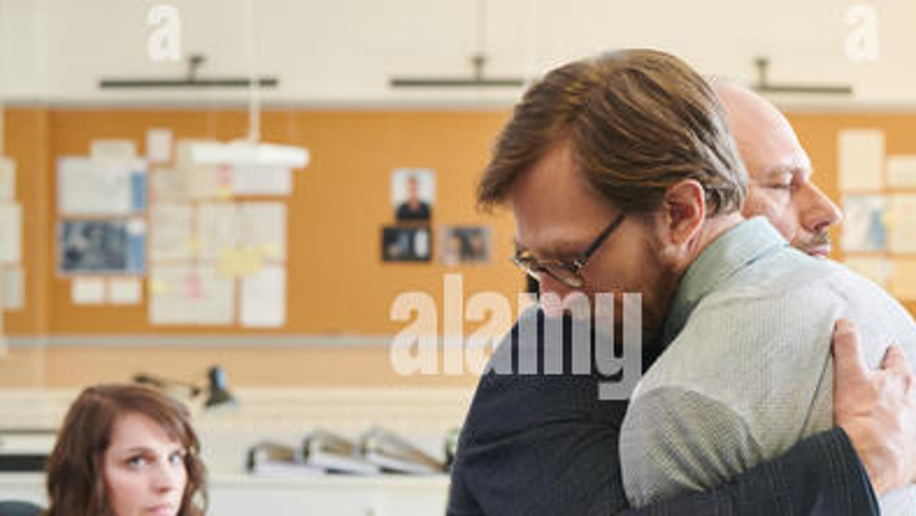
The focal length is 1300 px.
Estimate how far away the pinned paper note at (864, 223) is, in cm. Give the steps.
Endpoints: (864, 195), (864, 251)
True size ≈ 32.4 cm
Apparent size = 251 - 195 = 56 px
Distance from the camera = focal length · true size / apparent size = 1300 · 32.4 / 56 = 752.1 cm
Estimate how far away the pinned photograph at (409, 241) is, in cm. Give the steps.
Endpoints: (379, 243), (432, 243)
True size ≈ 31.5 cm
Apparent size = 432 - 379 = 53 px
Distance from the camera = focal length · true size / apparent size = 1300 · 31.5 / 53 = 772.6 cm
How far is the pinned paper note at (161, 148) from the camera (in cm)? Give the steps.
Endpoints: (159, 128), (159, 163)
True size ≈ 20.9 cm
Apparent size = 163 - 128 = 35 px
Distance from the camera = focal length · true size / apparent size = 1300 · 20.9 / 35 = 776.3 cm
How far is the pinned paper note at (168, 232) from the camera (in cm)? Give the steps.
Endpoints: (171, 203), (171, 260)
True size ≈ 34.2 cm
Apparent size = 260 - 203 = 57 px
Distance from the camera = focal length · true size / apparent size = 1300 · 34.2 / 57 = 780.0 cm
